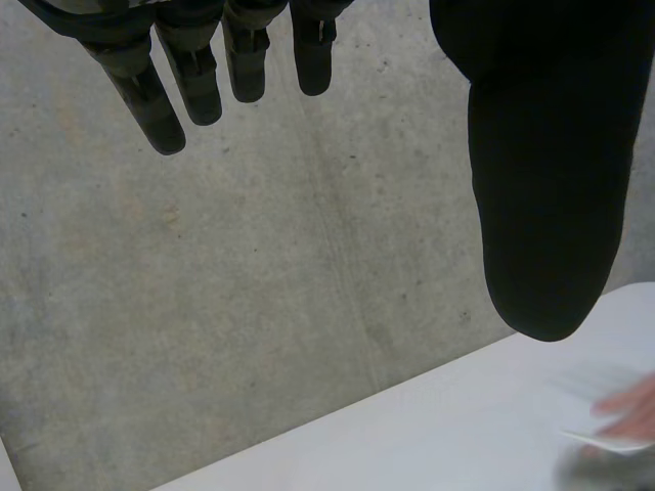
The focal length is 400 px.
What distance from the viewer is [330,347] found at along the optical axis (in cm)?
71.4

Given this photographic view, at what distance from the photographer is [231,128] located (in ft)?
2.156

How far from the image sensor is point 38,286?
23.35 inches

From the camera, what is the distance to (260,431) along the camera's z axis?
2.247ft

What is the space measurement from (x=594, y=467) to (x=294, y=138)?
0.632 m

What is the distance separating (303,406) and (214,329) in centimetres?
20.8

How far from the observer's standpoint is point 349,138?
0.710m

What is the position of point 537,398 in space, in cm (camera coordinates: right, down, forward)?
(33.2, 23.8, 63.2)

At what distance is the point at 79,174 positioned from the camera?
60.1 cm

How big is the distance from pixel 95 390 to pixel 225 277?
0.857ft

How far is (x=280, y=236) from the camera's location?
26.95 inches

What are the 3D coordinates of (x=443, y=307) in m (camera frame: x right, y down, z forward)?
(0.221, 0.112, 0.770)

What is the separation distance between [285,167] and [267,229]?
11.0 centimetres

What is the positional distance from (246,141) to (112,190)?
221 mm

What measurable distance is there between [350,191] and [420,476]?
1.481 feet

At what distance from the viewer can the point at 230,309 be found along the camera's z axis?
2.189ft

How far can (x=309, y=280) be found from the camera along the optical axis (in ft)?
2.299

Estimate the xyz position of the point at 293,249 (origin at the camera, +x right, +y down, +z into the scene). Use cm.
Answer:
(-6.0, 0.0, 69.1)
